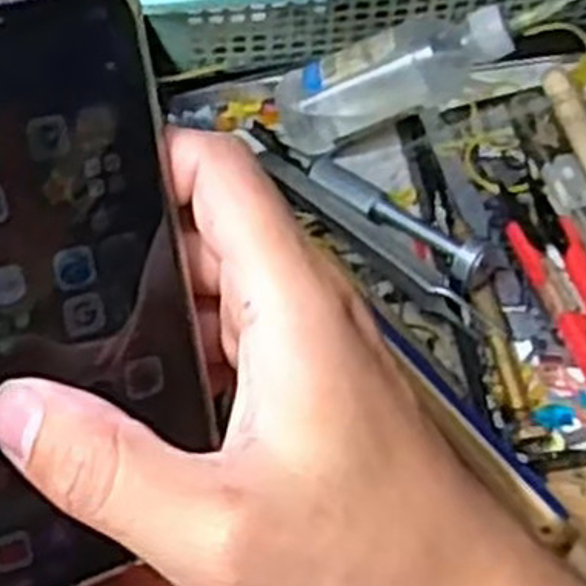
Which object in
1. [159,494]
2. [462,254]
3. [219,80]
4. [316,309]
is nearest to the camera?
[159,494]

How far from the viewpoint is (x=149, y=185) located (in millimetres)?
273

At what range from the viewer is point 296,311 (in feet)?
0.84

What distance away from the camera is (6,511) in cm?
27.5

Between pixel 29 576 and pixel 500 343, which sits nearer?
pixel 29 576

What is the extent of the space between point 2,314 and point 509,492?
16.8 centimetres

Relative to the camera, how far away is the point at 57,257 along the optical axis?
0.27m

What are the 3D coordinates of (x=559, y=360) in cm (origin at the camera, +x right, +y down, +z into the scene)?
(9.3, 2.3, 39.3)

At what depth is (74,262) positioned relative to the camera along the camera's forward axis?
0.27 meters

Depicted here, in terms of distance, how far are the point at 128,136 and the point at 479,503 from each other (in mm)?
121

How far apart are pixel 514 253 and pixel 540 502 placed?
101mm

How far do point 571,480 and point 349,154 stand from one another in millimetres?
151

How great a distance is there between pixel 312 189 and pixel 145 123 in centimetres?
15.9

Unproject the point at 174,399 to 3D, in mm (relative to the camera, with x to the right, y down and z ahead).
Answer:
(-31, 27, 289)

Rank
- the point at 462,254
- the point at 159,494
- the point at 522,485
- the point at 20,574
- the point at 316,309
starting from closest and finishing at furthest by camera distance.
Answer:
1. the point at 159,494
2. the point at 316,309
3. the point at 20,574
4. the point at 522,485
5. the point at 462,254

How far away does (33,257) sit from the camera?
26.3 centimetres

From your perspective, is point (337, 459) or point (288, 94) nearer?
point (337, 459)

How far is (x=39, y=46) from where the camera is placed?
0.826ft

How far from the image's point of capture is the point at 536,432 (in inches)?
14.56

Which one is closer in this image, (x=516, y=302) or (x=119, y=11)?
(x=119, y=11)

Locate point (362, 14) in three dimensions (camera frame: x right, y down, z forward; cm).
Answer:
(2.7, -10.9, 42.4)

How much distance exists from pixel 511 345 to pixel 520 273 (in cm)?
2.8

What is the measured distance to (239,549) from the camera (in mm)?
230
